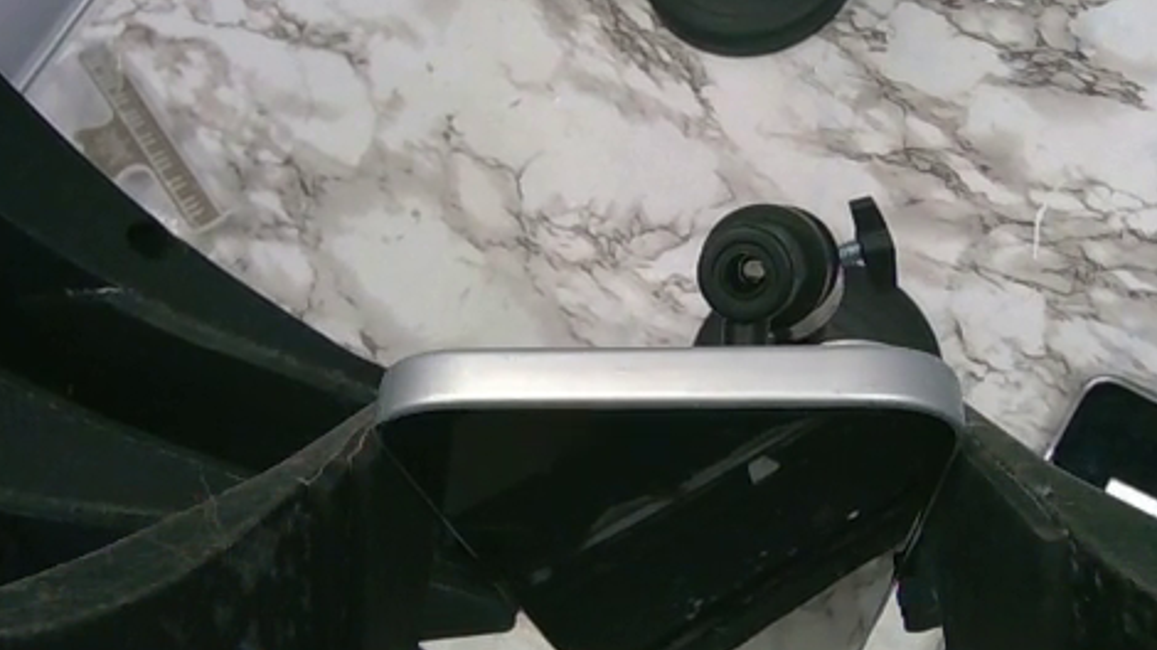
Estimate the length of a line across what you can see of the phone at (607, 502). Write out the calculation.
Actual span ≈ 6.8 cm
Endpoints: (434, 502), (929, 502)
Apparent span = 929 - 434 = 495 px
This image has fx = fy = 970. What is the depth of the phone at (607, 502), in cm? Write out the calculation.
Depth = focal length * actual span / apparent span = 970 * 6.8 / 495 = 13.3 cm
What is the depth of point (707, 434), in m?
0.11
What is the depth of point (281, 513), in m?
0.10
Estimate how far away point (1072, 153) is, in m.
0.44
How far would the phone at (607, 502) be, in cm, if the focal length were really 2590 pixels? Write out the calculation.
Depth = focal length * actual span / apparent span = 2590 * 6.8 / 495 = 35.6 cm
